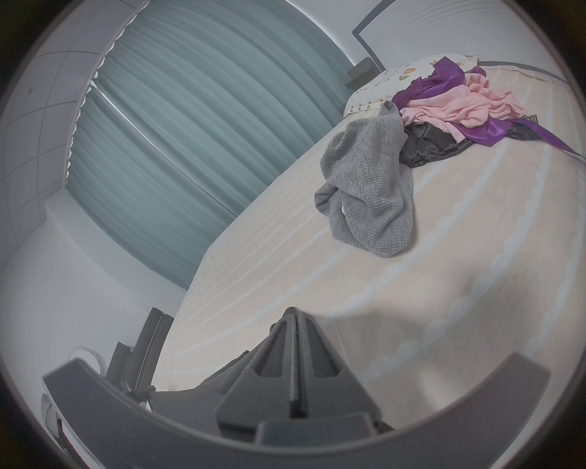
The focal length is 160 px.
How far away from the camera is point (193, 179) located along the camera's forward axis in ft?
4.271

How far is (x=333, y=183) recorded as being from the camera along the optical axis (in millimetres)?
213

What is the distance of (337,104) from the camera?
109.1cm

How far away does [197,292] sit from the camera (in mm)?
755

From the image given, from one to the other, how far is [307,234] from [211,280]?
0.564m

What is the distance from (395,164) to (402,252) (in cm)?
12.8

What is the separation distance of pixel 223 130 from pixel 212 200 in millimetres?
661

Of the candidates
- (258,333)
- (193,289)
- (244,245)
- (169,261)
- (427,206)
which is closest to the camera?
(427,206)

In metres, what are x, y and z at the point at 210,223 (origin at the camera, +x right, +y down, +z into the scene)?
(-0.877, -0.121, 1.561)

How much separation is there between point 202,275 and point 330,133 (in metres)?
1.180

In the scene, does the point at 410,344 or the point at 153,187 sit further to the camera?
the point at 153,187

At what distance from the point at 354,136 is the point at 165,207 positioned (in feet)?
6.349

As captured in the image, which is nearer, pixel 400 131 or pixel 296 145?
pixel 400 131

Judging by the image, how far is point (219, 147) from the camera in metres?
1.183

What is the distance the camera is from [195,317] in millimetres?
536

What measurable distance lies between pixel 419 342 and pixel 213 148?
1.595 meters

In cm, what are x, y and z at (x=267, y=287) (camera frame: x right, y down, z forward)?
(-5.4, 11.0, 32.0)

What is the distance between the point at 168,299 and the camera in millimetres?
1846

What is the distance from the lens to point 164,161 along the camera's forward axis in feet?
3.874

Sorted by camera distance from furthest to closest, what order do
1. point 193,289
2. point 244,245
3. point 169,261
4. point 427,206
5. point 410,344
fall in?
point 169,261 > point 193,289 > point 244,245 > point 427,206 > point 410,344

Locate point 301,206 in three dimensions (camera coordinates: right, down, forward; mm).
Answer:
(26, -83, 453)

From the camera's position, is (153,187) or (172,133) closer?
(172,133)

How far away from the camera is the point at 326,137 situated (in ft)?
2.861
